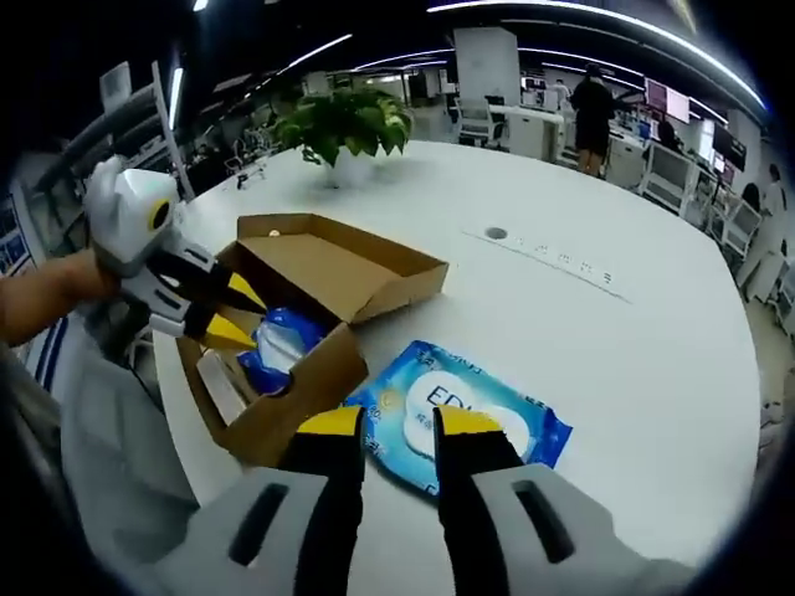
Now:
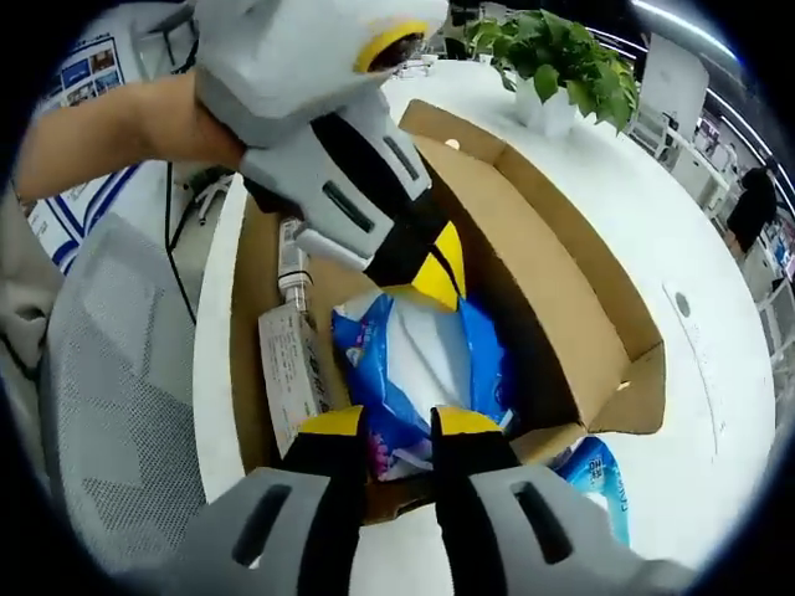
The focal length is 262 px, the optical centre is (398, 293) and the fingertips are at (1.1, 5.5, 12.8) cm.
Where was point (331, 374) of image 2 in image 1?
[247, 388]
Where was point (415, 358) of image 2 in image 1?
[276, 351]
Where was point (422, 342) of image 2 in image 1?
[278, 342]
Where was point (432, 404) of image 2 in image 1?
[289, 366]
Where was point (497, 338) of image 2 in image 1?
[307, 319]
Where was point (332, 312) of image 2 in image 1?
[237, 357]
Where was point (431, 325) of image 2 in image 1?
[278, 331]
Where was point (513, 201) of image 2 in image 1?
[325, 249]
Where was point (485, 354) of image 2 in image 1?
[305, 330]
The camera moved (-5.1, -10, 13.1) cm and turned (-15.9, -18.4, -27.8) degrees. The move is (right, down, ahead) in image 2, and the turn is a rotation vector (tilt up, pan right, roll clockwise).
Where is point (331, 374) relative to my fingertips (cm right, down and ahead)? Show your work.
In image 1: (247, 388)
Lens distortion: large, but it mostly cancels out here
Without the rotation = (247, 388) rotated by (15.9, 18.4, 27.8) degrees = (338, 257)
Parallax in y = 257 - 374 = -117 px
Pixels from centre = 257 - 293 = -36 px
Depth = (focal length * move down - pixels from centre * move ahead) / parallax = (262 * (-10) - (-36) * 13.1) / (-117) = (-2620 - (-471.6)) / (-117) = -2148.4 / (-117) = 18.4 cm
Right of the camera: about -5.0 cm
Down from the camera: about 6.0 cm
From the fingertips = (right, down, depth) - fingertips = (-5.0, 6.0, 18.4) - (1.1, 5.5, 12.8) = (-6.1, 0.5, 5.6) cm
Between the fingers? no
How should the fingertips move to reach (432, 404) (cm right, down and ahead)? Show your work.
In image 1: (289, 366)
Lens distortion: small
Without the rotation = (289, 366) rotated by (15.9, 18.4, 27.8) degrees = (375, 257)
Parallax in y = 257 - 404 = -147 px
Pixels from centre = 257 - 293 = -36 px
Depth = (focal length * move down - pixels from centre * move ahead) / parallax = (262 * (-10) - (-36) * 13.1) / (-147) = (-2620 - (-471.6)) / (-147) = -2148.4 / (-147) = 14.6 cm
Right of the camera: about 2.0 cm
Down from the camera: about 6.7 cm
From the fingertips = (right, down, depth) - fingertips = (2.0, 6.7, 14.6) - (1.1, 5.5, 12.8) = (0.9, 1.2, 1.8) cm
Between the fingers? no
